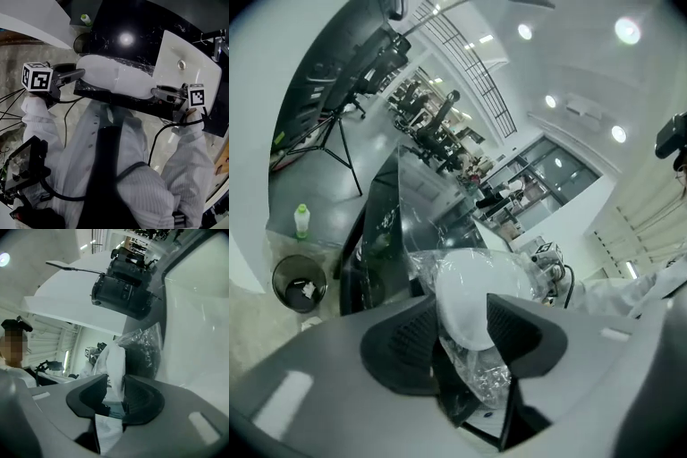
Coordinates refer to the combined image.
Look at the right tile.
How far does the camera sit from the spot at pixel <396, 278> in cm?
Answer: 14 cm
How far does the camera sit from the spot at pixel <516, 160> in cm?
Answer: 582 cm
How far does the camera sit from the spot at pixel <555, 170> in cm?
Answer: 467 cm
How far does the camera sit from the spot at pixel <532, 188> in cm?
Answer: 512 cm
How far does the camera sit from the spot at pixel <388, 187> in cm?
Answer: 23 cm
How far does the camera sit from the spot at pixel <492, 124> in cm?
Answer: 527 cm
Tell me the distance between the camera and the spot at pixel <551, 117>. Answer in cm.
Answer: 411 cm
